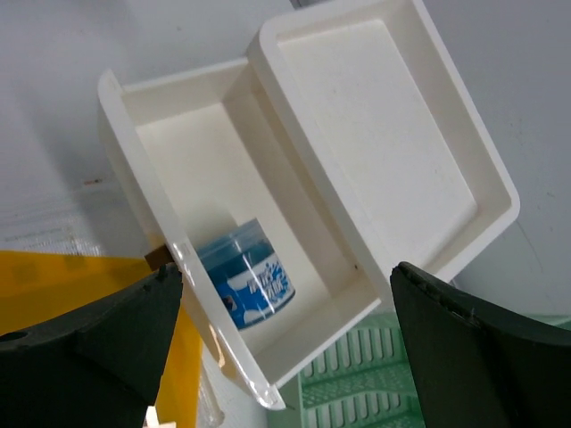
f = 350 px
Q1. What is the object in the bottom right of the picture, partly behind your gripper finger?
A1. It is a green slatted object that looks like a rack or basket.

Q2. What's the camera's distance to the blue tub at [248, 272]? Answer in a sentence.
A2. The blue tub at [248, 272] lies at roughly 10.1 in from the camera.

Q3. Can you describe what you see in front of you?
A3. I see an open cream-coloured drawer or box with a blue container inside, a flat white section beside it, a yellow-orange object to the left and a green slatted object to the lower right, with my black gripper fingers at the bottom.

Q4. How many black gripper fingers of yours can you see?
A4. I can see two black gripper fingers.

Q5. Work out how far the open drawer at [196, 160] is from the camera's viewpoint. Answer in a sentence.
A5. In this image, the depth of the open drawer at [196, 160] is roughly 12.5 in.

